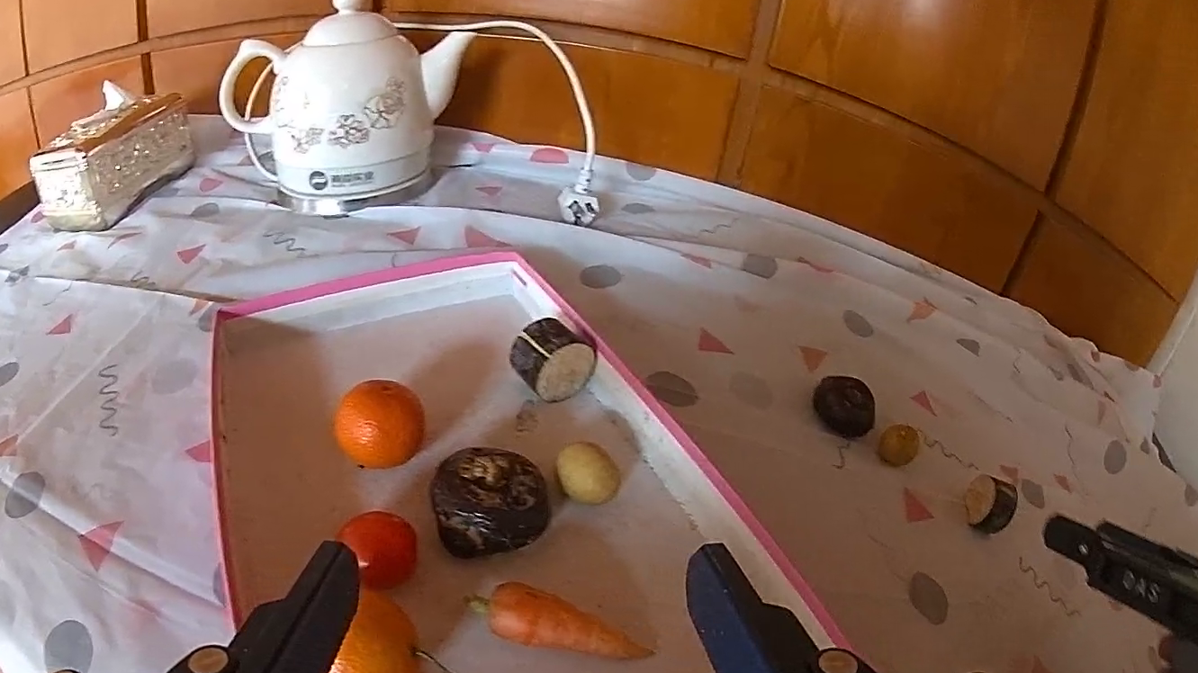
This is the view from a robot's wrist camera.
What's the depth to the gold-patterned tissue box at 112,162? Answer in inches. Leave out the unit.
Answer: 15.6
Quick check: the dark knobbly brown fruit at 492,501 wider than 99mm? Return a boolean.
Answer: False
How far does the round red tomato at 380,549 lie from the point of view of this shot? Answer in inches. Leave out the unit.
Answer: 7.2
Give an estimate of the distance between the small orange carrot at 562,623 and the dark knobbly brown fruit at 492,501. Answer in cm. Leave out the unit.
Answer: 5.1
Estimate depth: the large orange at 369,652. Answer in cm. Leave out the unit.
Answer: 14.1
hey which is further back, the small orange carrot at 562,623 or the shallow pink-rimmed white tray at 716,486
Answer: shallow pink-rimmed white tray
